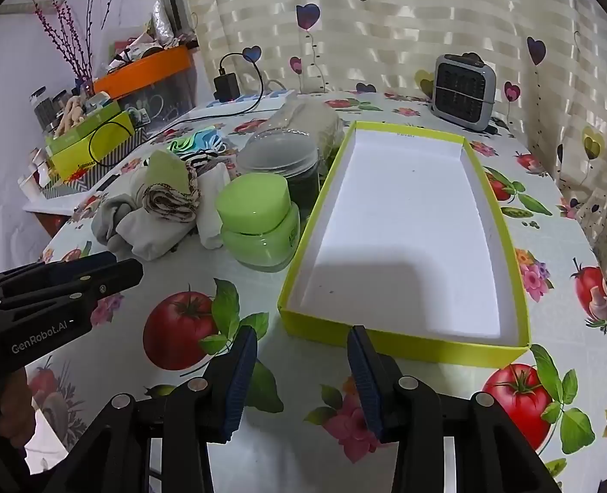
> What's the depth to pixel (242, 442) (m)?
0.117
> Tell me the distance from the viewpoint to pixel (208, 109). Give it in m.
0.535
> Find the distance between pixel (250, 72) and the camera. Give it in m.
0.566
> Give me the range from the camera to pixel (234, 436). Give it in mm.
120
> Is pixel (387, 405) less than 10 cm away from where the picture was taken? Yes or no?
yes
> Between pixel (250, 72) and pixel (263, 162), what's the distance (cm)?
53.6
